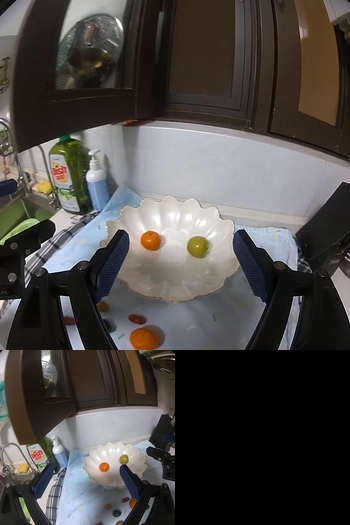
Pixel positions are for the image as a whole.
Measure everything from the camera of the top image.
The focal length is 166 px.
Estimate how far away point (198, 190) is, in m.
0.434
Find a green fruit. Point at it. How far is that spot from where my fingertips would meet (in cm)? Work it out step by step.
Where the fingertips would meet: pixel (182, 230), depth: about 12.9 cm
Green fruit: pixel (197, 246), depth: about 32.3 cm
Ahead = object depth - fingertip depth = 32.3 - 12.9 = 19.4 cm
Right of the fingertips: about 3.3 cm
Down from the fingertips: about 9.0 cm
Distance = sqrt(ahead^2 + right^2 + down^2) = sqrt(19.4^2 + 3.3^2 + 9.0^2) = 21.6 cm
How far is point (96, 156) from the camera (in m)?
0.452
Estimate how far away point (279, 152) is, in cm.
33.9
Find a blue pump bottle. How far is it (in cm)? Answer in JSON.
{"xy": [97, 186], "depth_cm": 41.2}
